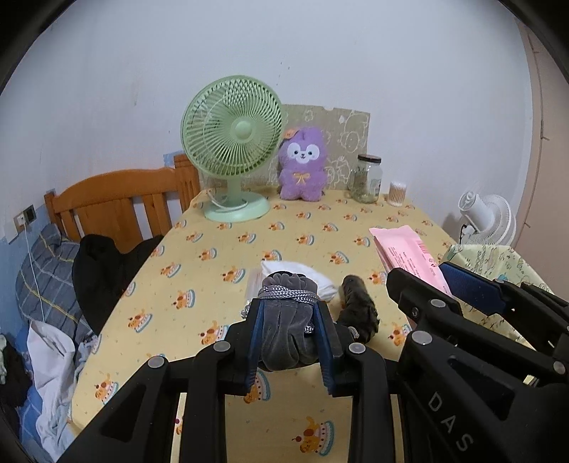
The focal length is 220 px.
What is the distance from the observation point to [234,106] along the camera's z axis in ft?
1.098

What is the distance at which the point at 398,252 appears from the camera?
0.130 meters

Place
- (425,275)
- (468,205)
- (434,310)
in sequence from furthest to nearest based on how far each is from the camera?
(468,205) → (425,275) → (434,310)

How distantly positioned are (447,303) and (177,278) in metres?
0.354

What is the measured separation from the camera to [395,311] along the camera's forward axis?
273 millimetres

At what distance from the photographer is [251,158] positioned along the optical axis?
1.360 ft

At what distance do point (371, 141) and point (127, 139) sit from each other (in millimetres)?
847

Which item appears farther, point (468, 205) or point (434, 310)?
point (468, 205)

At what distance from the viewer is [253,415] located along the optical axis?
0.161 m

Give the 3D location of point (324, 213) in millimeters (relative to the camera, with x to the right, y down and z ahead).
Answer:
(94, -88, 541)

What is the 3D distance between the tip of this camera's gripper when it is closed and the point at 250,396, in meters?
0.126

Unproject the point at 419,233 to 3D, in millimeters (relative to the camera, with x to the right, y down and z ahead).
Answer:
(328, -39, 470)

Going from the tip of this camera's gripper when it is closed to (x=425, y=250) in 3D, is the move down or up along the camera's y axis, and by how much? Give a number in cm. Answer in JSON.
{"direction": "up", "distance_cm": 3.4}

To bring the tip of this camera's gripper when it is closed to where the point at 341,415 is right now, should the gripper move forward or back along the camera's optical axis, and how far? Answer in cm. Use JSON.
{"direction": "forward", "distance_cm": 3.0}

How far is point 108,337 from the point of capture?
0.207 m

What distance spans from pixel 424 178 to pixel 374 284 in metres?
0.621

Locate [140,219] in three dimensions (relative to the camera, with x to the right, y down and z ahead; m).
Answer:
(-0.576, -0.116, 0.718)

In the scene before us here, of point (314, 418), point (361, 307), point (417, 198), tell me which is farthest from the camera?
point (417, 198)

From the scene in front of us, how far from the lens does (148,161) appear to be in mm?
610

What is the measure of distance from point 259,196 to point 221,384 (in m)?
0.557

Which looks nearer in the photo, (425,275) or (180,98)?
(425,275)

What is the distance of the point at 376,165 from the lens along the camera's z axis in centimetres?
55.9

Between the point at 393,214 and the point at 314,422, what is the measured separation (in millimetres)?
551

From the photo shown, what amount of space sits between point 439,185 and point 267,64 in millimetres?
758

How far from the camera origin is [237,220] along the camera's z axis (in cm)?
49.6

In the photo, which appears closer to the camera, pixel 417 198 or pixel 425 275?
pixel 425 275

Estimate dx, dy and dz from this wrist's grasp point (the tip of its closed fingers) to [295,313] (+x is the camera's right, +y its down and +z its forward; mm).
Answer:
(5, -1, -20)
